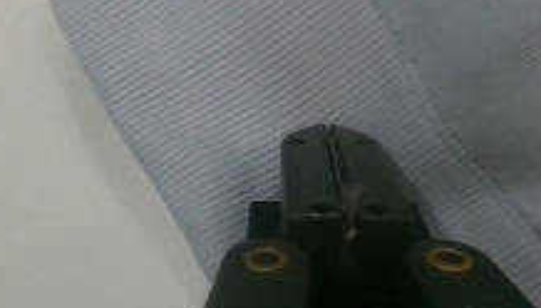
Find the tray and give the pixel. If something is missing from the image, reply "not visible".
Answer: not visible
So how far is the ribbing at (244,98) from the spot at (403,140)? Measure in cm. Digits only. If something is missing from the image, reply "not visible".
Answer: 3.8
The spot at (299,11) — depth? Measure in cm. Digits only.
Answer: 12.1
